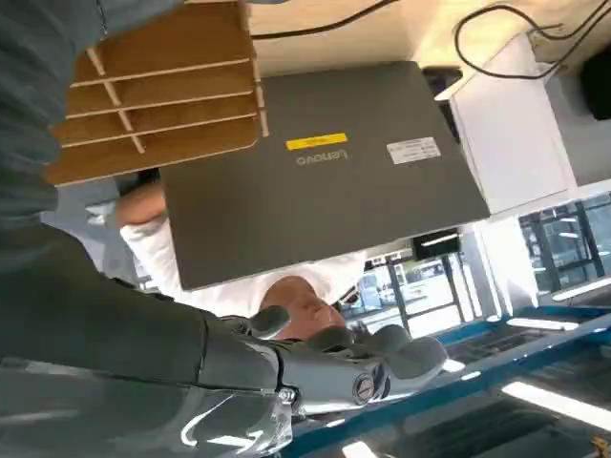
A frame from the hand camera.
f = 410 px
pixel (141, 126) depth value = 328 millimetres
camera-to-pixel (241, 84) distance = 321 millimetres
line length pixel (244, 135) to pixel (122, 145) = 99 millimetres
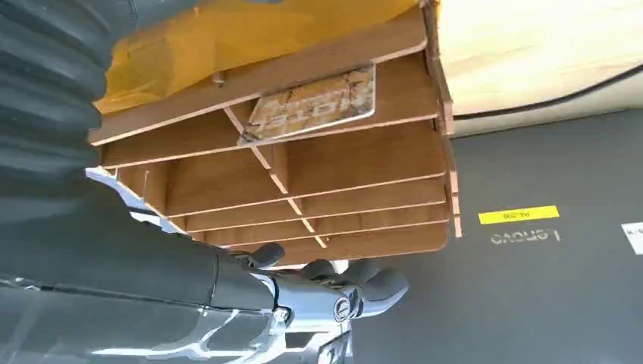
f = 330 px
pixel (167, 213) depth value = 247 millimetres
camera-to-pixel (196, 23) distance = 161 millimetres
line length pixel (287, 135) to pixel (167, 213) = 169 millimetres
